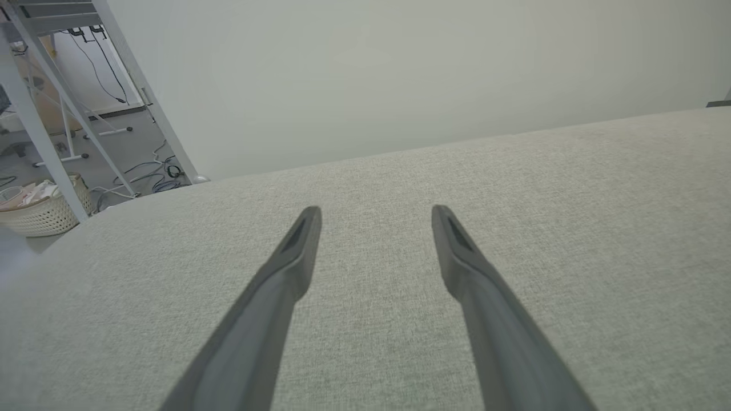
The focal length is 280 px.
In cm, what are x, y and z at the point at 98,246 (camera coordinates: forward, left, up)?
(29.5, 29.8, -5.6)

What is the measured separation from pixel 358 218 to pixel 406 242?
0.181ft

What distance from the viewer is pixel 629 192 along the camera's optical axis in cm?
23.5

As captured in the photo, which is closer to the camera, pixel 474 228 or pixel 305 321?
pixel 305 321

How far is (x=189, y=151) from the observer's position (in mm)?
642

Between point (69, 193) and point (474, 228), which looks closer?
point (474, 228)

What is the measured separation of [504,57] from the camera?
50.5 centimetres

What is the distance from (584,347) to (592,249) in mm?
78

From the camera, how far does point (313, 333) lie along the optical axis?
17.3cm

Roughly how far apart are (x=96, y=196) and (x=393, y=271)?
172.8 centimetres

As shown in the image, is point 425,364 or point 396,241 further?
point 396,241

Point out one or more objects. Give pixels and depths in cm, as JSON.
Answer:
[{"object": "pale wall", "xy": [400, 73], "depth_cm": 52.7}]

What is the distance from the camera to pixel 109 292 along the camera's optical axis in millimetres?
229

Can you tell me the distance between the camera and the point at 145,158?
63.61 inches

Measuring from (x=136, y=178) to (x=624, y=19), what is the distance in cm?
188.9

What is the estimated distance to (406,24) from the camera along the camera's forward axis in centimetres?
47.7

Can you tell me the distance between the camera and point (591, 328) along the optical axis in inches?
5.94

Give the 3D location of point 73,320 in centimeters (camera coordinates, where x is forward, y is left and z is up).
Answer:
(20.9, 23.7, -10.1)
